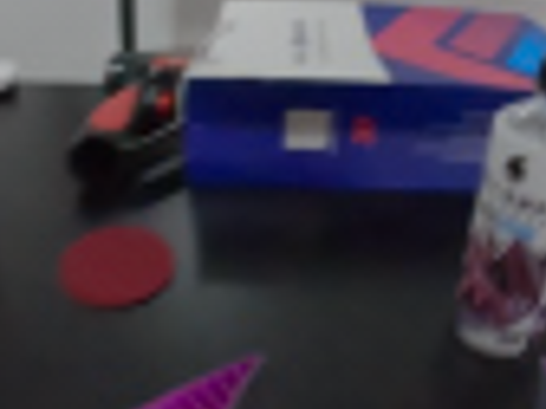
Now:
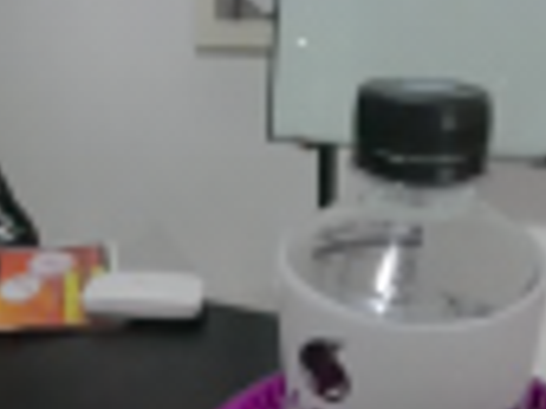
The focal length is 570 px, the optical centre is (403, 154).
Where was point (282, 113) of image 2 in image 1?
out of view
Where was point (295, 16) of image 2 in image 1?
out of view
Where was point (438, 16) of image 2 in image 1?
out of view
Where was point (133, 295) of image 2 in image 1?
out of view
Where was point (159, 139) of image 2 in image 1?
out of view
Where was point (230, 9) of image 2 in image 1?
out of view
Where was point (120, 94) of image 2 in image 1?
out of view
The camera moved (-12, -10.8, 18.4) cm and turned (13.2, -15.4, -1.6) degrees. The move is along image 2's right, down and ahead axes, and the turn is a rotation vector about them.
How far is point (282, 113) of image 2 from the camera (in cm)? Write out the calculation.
Match in image 1: out of view, so can't triangulate
Depth: about 82.6 cm
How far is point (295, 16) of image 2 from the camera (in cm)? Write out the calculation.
Match in image 1: out of view, so can't triangulate
Depth: about 80.2 cm
